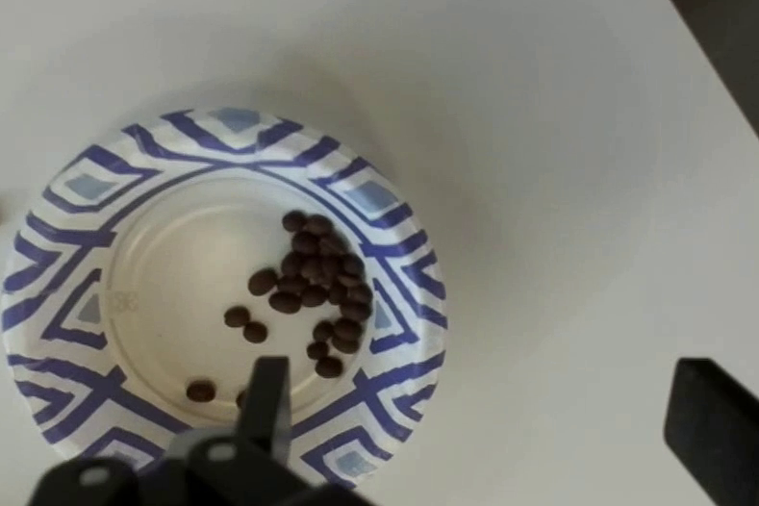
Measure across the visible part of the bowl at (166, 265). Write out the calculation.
Real size ≈ 14.8 cm
Opposite edges: (7, 268), (444, 310)
Size in pixels = √((444 - 7)² + (310 - 268)²) = 439 px
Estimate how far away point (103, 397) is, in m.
0.267
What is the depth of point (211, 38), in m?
0.247
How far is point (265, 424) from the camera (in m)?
0.128
